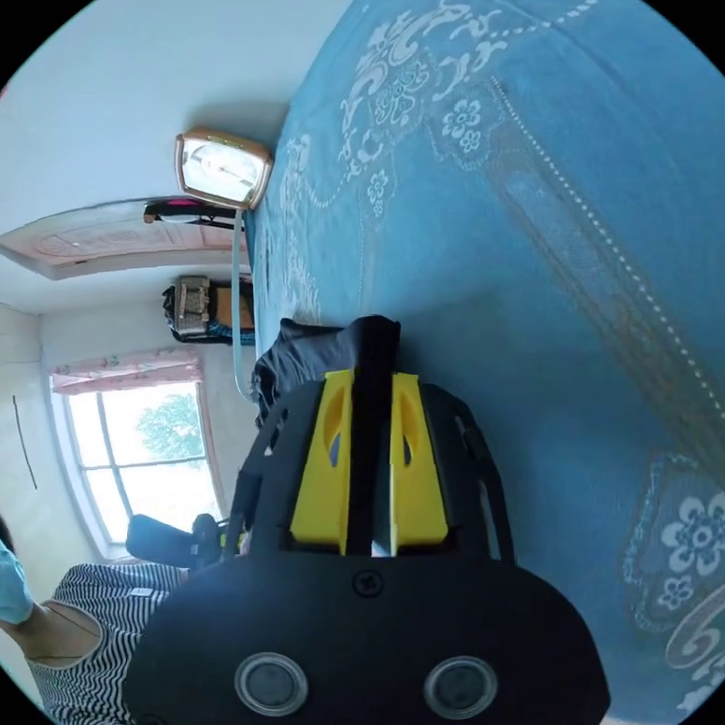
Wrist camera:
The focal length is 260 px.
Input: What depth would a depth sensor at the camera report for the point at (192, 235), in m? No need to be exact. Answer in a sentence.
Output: The camera is 2.1 m from the point at (192, 235).
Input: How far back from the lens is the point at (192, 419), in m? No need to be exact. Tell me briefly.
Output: Estimated at 4.1 m.
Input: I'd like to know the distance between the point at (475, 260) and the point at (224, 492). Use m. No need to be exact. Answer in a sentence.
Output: That's roughly 5.5 m.
